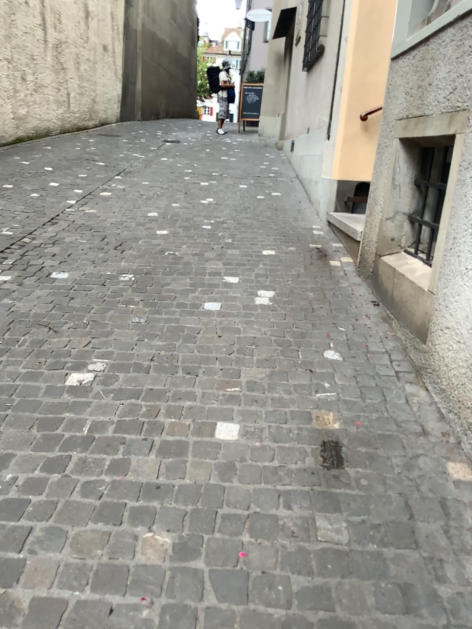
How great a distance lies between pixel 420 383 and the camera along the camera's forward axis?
7.66 ft

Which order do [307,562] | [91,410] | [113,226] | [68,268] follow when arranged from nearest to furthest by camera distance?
[307,562] → [91,410] → [68,268] → [113,226]

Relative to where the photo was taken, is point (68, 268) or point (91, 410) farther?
point (68, 268)

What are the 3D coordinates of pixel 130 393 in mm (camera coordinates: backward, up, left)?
(-2199, -362, 443)

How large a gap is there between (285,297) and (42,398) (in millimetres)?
1619

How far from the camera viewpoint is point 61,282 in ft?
11.0

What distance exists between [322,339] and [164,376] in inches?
34.6

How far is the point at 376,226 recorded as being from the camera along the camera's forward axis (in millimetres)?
3428

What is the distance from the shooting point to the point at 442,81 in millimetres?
2381

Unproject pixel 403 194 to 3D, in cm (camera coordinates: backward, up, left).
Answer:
(-303, 66, -98)

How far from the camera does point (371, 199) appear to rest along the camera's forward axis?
3457 millimetres

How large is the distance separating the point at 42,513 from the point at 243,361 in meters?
1.17

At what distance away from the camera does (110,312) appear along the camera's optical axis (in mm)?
2945

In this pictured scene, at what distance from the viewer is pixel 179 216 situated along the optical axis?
498cm

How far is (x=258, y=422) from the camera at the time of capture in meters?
2.04

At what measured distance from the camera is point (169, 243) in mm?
4199

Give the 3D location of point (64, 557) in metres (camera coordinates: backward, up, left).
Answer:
(-1.42, -0.69, 0.47)

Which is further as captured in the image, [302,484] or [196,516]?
[302,484]

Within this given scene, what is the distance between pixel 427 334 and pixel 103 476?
1501 mm

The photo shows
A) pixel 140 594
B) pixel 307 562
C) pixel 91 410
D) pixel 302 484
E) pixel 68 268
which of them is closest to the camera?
pixel 140 594

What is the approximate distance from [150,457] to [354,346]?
128 centimetres

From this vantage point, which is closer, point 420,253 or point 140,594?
point 140,594

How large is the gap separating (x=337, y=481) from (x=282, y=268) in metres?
2.18
